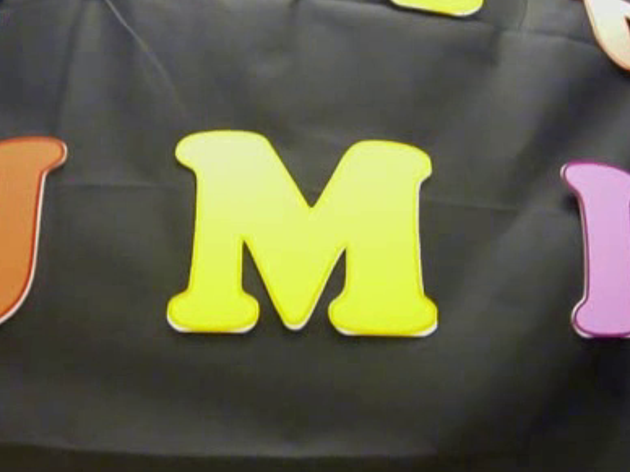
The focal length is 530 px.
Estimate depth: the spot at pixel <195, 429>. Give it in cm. 55.6 cm
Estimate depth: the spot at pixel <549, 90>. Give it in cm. 76.8 cm
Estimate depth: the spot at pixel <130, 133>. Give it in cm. 66.9 cm
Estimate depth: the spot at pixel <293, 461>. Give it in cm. 56.4 cm
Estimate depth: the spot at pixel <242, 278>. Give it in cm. 63.8 cm
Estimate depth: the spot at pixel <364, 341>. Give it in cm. 62.7 cm
